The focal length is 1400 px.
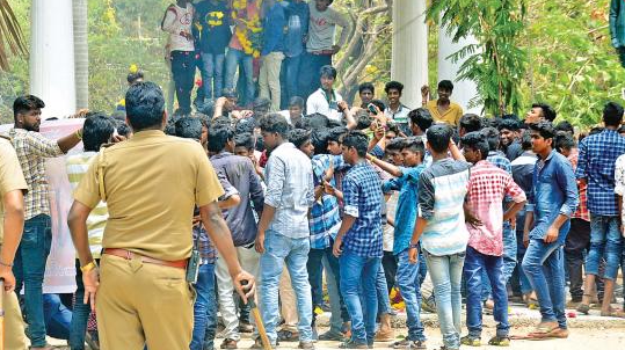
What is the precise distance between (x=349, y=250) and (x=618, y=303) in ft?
14.0

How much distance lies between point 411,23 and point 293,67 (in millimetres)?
2566

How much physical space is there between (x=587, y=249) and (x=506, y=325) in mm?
2519

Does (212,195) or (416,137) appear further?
(416,137)

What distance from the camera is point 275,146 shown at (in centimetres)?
1137

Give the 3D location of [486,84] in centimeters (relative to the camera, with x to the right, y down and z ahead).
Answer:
(196, -102, 1585)

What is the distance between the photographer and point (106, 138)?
9470mm

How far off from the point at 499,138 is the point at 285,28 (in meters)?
9.63

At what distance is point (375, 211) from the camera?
11.4 meters

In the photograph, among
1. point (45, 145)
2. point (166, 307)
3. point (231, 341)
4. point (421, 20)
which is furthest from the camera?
point (421, 20)

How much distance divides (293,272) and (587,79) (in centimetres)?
1084

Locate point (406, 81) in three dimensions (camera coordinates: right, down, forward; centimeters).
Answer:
(136, -136, 2042)

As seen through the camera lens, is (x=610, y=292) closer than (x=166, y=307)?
No

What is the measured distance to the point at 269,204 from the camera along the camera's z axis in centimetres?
1090

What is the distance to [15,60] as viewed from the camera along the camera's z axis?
46.2 meters

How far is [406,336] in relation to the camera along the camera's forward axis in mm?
11890

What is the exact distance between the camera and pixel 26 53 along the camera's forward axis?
62.3 feet

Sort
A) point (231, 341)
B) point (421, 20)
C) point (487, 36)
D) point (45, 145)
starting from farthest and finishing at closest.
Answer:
1. point (421, 20)
2. point (487, 36)
3. point (231, 341)
4. point (45, 145)

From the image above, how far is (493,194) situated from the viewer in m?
11.4

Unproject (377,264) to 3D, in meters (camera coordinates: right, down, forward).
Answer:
(0.53, 0.74, 11.55)

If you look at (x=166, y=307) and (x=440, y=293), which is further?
(x=440, y=293)

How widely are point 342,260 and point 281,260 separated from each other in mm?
555

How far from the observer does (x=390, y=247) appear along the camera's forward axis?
41.3 ft
